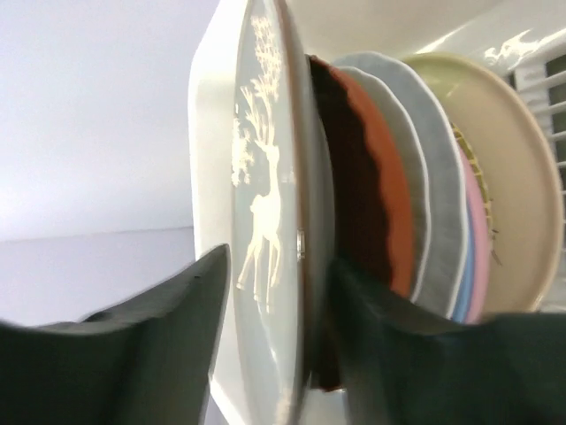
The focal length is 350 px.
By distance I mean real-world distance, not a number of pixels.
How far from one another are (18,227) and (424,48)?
892 millimetres

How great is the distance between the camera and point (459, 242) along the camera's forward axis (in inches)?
5.49

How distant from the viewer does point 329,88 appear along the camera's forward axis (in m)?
0.138

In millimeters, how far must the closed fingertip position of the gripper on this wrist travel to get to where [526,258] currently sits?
134

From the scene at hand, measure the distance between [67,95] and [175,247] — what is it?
0.708 m

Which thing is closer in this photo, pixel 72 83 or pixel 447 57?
pixel 447 57

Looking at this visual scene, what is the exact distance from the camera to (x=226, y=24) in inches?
9.01

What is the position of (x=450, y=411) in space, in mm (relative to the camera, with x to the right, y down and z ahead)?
(20, 25, 42)

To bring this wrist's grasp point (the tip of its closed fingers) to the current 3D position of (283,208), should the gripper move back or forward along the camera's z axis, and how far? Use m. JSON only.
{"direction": "back", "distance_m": 0.038}

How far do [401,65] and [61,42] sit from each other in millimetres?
283

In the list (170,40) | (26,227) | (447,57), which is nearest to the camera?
(447,57)

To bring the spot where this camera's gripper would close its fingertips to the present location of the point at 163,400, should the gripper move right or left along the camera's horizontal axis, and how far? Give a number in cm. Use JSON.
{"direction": "left", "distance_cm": 2.2}

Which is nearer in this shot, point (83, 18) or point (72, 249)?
point (83, 18)

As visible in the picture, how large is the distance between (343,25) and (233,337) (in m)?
0.256

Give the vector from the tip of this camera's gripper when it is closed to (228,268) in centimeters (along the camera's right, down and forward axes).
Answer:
(-2.3, 0.8, 0.9)

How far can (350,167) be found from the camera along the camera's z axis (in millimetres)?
133

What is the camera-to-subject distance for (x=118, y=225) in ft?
2.975

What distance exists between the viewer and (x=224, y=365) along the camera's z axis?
0.286 meters

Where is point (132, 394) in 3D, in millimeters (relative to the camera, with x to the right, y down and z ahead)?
(-29, 34, 64)

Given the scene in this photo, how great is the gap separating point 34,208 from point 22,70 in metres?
0.457

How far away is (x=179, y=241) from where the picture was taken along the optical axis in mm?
1030

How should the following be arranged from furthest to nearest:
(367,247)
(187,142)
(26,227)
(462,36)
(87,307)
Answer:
(87,307)
(26,227)
(187,142)
(462,36)
(367,247)

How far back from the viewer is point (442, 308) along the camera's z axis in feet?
0.473

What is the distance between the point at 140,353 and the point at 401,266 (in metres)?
0.088

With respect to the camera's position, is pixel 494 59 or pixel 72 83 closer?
pixel 494 59

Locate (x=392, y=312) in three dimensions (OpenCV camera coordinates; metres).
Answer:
(0.023, 0.023, 0.078)

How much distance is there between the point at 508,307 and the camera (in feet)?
0.625
